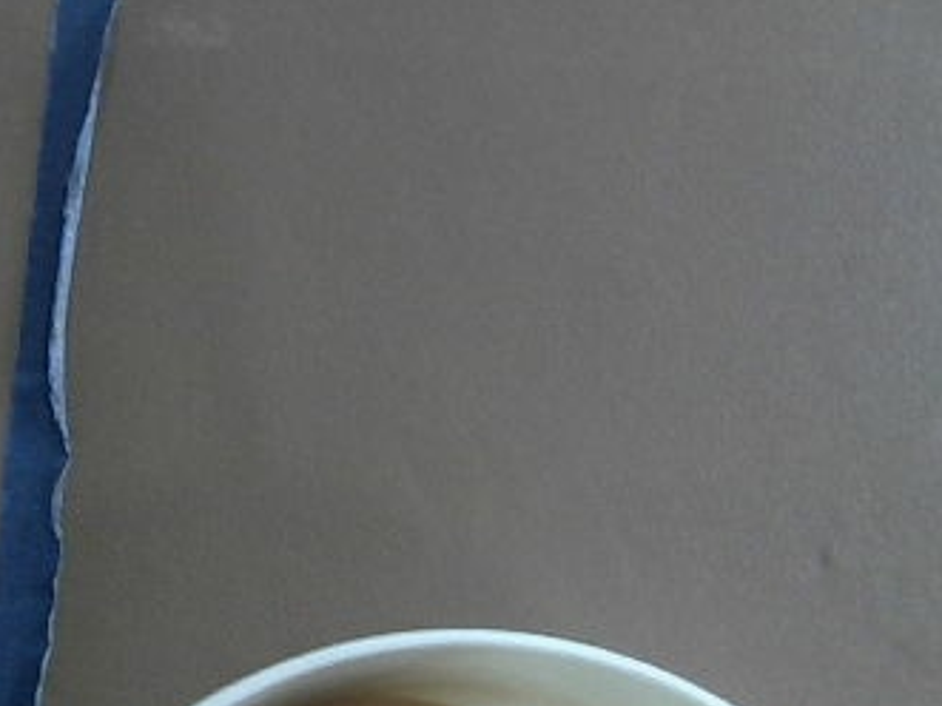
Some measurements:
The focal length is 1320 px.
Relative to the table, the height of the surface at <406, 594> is 0.000 m.
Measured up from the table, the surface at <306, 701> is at 0.026 m.
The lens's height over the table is 0.202 m.
